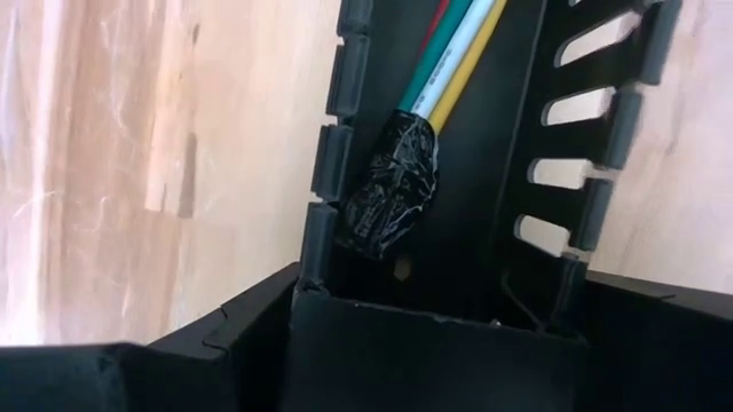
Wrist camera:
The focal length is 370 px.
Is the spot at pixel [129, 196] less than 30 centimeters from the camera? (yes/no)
Yes.
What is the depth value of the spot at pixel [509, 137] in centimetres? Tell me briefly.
Around 10.3 centimeters.
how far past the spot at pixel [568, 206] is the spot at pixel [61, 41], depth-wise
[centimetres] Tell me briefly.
Just about 4.6 centimeters.
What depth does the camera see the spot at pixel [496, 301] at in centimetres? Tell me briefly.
Around 9.6 centimeters.
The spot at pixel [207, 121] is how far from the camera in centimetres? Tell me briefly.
About 11.8 centimeters.
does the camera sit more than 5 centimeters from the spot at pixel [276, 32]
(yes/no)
Yes.
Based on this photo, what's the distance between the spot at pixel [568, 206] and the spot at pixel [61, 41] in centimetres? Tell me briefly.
About 16.0 centimeters, straight-line.
